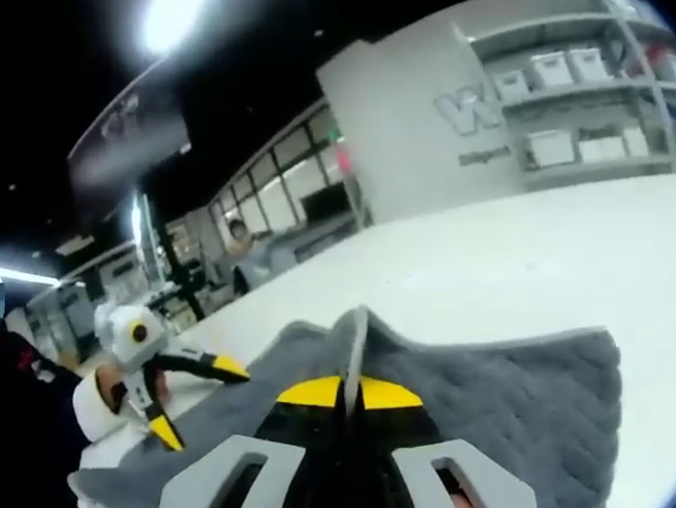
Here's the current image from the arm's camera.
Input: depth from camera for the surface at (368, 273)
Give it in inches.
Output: About 19.9 in.
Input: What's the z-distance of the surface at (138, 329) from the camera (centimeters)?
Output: Depth: 21.9 cm.
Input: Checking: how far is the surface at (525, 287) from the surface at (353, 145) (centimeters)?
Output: Around 279.5 cm, point to point.
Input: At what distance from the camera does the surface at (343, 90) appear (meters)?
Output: It's 2.499 m away.
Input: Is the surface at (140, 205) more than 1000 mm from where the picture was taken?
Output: No.
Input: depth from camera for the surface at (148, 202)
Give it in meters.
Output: The camera is 0.523 m from the surface at (148, 202).
